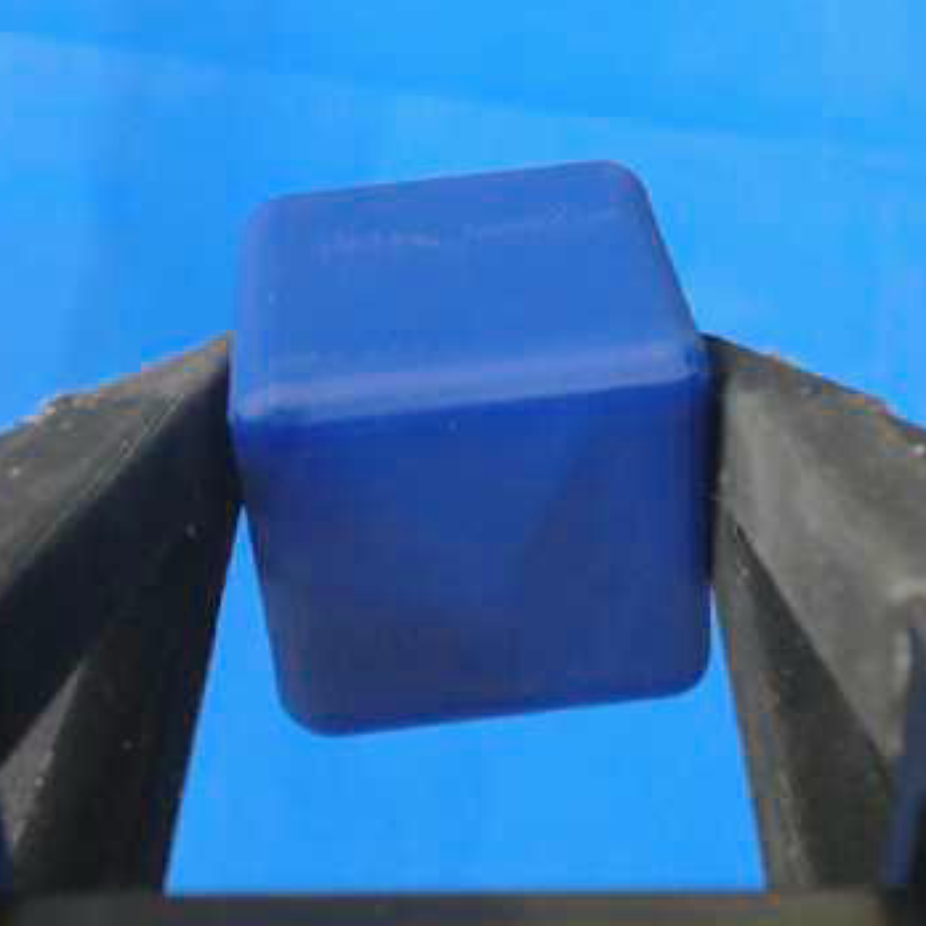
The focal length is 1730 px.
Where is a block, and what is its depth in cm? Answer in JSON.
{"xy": [469, 451], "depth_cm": 13.3}
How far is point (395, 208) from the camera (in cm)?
15.2
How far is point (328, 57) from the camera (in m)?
0.545
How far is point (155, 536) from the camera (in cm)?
11.7
